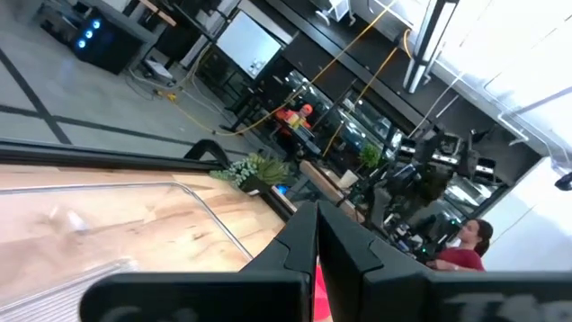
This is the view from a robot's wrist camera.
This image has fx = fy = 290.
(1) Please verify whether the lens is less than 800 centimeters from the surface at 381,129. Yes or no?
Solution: yes
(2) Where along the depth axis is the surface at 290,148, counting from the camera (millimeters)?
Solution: That's 4441 millimeters.
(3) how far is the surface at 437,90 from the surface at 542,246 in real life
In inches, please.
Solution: Around 88.4 inches.
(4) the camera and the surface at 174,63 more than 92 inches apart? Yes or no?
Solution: yes
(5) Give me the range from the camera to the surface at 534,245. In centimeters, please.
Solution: The surface at 534,245 sits about 331.5 centimeters away.
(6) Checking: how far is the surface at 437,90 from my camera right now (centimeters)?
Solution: I'd estimate 393.0 centimeters.
